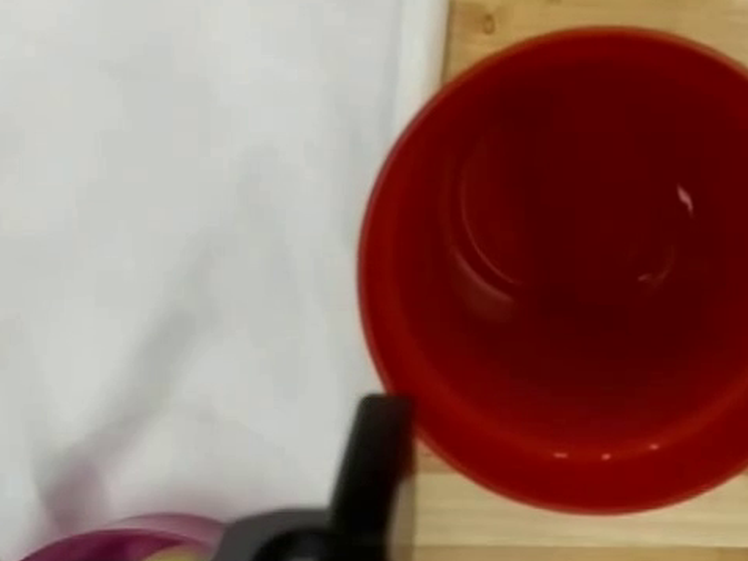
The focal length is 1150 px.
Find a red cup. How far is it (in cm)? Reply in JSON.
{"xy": [612, 377], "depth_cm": 28.1}
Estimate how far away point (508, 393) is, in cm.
25.7
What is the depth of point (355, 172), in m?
0.370
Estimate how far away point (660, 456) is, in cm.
23.5
